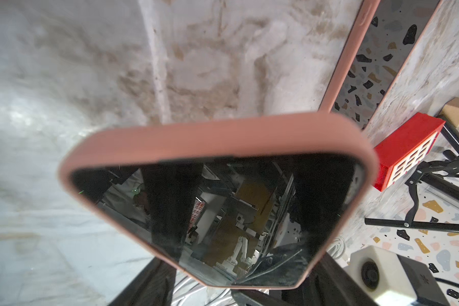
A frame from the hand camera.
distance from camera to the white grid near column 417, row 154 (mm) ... 242
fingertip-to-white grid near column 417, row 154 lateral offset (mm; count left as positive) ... -248
